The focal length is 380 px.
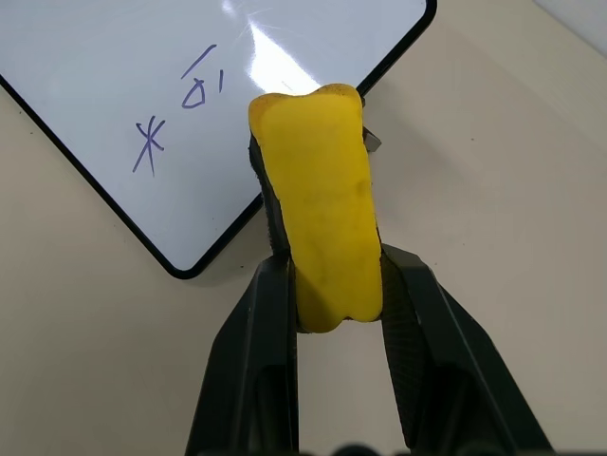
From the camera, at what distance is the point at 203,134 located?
217mm

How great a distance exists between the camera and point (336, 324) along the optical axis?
0.09m

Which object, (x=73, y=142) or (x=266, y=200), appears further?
(x=73, y=142)

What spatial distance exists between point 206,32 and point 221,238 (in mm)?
119

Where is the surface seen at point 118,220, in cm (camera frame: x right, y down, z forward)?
(-11.2, -0.4, 23.1)

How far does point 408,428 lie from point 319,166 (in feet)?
0.20

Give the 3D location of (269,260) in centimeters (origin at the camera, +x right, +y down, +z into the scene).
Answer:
(-0.7, 0.8, 8.7)

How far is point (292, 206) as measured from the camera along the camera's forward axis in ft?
0.30

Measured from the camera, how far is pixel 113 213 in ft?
0.76

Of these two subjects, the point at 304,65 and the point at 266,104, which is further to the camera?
the point at 304,65

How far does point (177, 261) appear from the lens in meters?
0.22

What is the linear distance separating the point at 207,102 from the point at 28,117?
0.13 meters

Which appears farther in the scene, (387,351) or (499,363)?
(387,351)

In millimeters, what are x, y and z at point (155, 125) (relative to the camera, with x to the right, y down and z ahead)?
(-85, -61, 221)

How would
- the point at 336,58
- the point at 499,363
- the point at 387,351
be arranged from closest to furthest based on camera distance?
1. the point at 499,363
2. the point at 387,351
3. the point at 336,58

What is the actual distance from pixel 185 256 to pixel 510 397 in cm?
19.1

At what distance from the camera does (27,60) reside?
9.27 inches

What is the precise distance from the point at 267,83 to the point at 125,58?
90 mm

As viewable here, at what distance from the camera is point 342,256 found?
0.09 m

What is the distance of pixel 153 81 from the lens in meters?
0.22

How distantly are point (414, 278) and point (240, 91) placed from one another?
0.564 feet

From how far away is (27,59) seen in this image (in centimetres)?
23.6

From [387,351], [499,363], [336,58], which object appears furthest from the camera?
[336,58]
